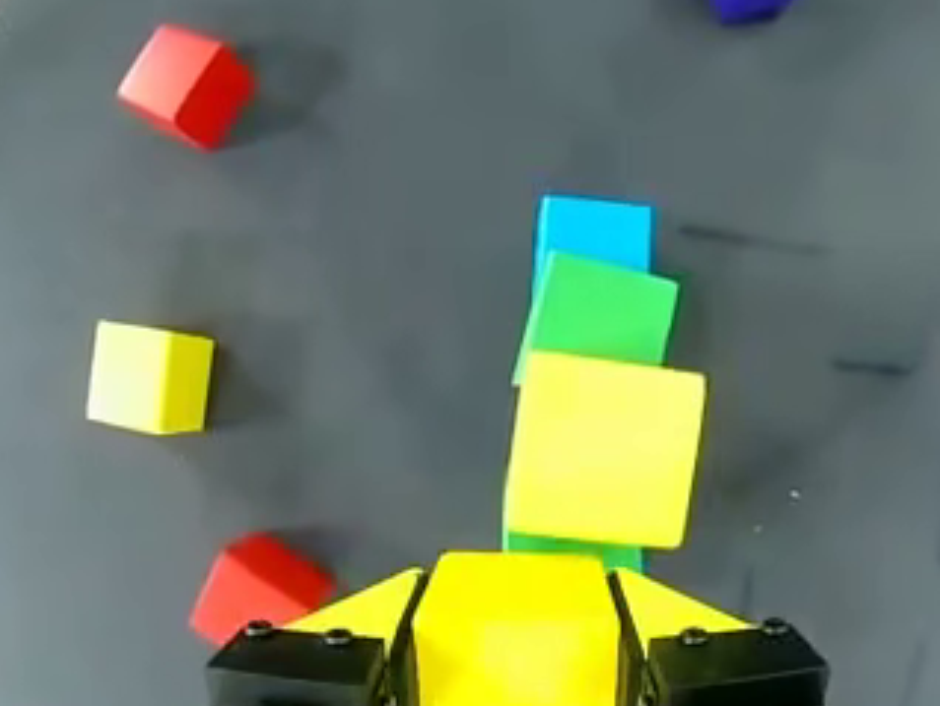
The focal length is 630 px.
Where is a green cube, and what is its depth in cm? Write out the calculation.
Location: (595, 311)
Edge pixels: (531, 315), (663, 348)
Apparent size = √((663 - 531)² + (348 - 315)²) = 136 px
Real size ≈ 2.8 cm
Depth = focal length · real size / apparent size = 630 · 2.8 / 136 = 13.0 cm
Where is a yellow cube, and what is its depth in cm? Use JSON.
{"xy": [149, 385], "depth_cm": 15.3}
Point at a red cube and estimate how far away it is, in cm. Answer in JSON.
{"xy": [187, 84], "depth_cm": 15.9}
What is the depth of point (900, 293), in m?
0.19
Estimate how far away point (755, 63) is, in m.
0.20
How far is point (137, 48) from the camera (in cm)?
18.8
